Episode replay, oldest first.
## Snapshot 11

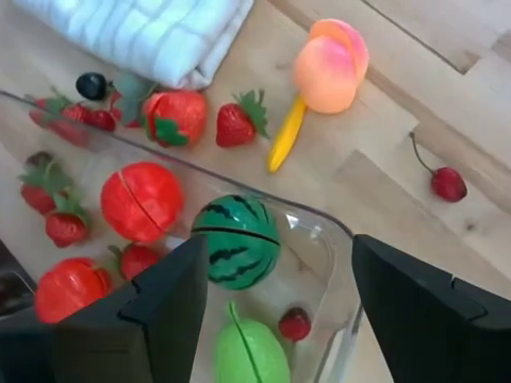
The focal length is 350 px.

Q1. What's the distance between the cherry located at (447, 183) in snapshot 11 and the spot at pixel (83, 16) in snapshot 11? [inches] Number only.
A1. 12.4

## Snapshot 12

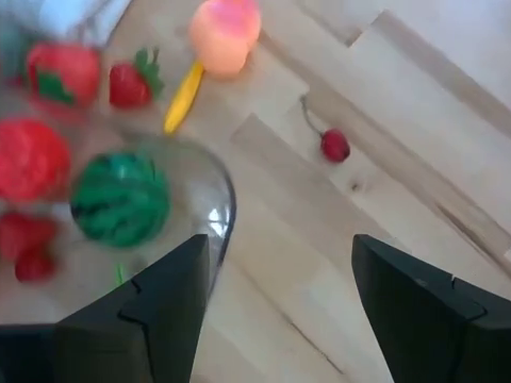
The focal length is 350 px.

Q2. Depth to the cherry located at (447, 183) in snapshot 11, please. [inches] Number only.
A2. 9.0

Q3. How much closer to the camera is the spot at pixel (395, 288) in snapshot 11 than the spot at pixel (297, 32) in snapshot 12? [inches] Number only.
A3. 7.4

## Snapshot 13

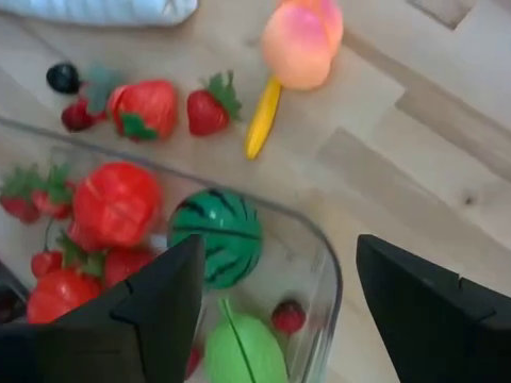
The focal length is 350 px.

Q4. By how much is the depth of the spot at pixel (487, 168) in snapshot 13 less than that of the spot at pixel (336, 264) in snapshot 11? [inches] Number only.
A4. 1.7

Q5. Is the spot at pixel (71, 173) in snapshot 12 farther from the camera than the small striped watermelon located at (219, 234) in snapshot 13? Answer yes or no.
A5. Yes.

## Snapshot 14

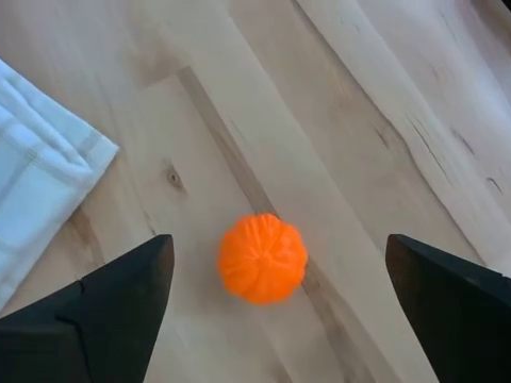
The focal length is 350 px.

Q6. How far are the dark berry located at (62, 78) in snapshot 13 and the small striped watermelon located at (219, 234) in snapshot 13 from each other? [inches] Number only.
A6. 7.6

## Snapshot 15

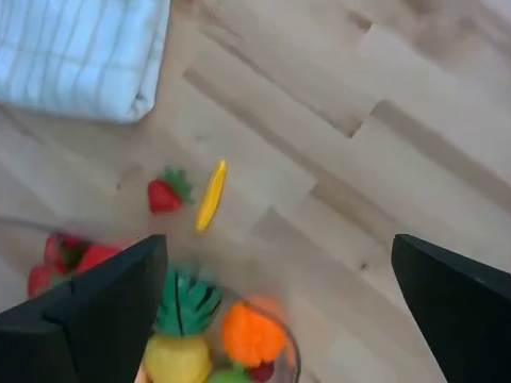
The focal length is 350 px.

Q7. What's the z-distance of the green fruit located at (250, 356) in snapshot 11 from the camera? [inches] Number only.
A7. 8.6

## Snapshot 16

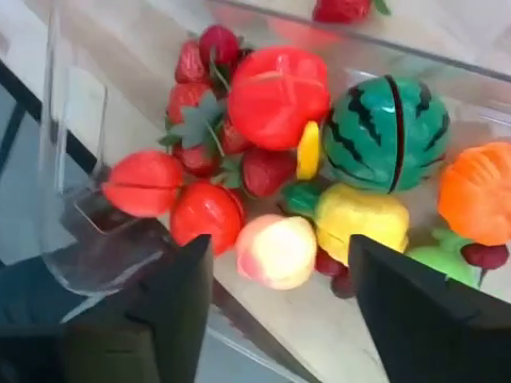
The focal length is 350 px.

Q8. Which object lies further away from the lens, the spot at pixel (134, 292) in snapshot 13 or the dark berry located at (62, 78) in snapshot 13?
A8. dark berry located at (62, 78) in snapshot 13

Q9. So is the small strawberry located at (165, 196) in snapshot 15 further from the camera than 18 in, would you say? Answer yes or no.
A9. No.

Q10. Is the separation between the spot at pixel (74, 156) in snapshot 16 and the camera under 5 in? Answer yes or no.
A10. No.

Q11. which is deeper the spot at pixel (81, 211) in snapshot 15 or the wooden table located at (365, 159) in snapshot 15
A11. spot at pixel (81, 211) in snapshot 15

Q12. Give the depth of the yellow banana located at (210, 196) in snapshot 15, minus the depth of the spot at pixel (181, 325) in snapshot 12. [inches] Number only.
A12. 9.0

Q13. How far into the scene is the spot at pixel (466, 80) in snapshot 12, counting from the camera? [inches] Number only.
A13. 10.2

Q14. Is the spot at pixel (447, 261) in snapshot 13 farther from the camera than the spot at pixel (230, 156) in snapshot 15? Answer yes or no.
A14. No.

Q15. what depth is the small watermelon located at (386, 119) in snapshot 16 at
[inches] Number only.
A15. 6.1

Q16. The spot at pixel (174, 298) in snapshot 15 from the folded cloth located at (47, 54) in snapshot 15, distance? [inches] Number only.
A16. 9.7

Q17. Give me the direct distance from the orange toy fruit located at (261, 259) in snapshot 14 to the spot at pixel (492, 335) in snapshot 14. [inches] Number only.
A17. 5.0

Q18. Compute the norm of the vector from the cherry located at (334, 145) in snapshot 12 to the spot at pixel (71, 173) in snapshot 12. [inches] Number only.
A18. 7.7

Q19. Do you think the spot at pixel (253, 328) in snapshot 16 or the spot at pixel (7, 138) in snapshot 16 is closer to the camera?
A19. spot at pixel (253, 328) in snapshot 16

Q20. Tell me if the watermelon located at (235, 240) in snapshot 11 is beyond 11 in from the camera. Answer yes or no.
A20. No.

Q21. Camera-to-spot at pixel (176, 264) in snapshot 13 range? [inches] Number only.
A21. 3.2

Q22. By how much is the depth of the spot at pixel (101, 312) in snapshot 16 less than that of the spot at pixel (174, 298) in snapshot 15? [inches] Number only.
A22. 7.6

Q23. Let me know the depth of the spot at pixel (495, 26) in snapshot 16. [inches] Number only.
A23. 7.1

